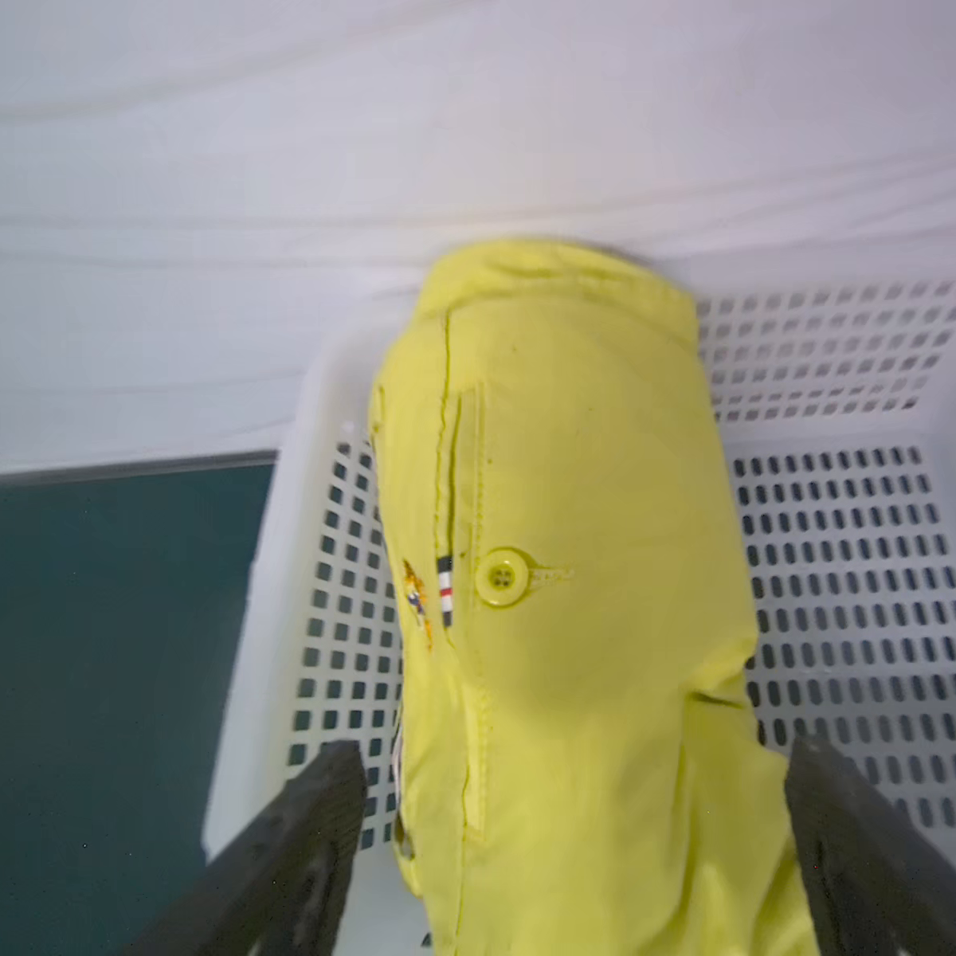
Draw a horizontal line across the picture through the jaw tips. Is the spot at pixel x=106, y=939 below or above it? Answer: below
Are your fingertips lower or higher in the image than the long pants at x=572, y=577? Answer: lower
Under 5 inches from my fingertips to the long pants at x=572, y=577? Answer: yes
